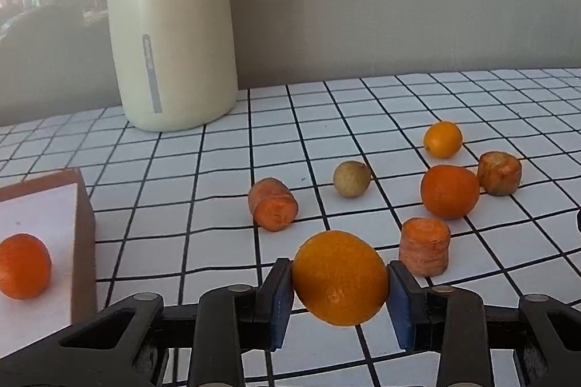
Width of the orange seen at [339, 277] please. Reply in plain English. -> Something like 3.4 cm.
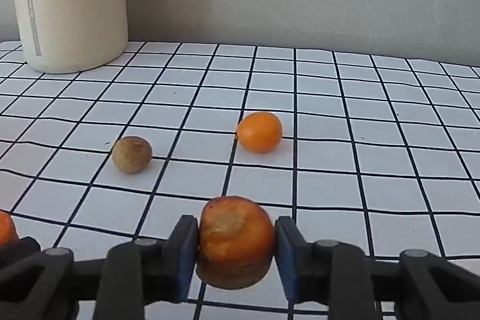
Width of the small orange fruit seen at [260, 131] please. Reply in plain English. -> Something like 3.4 cm.
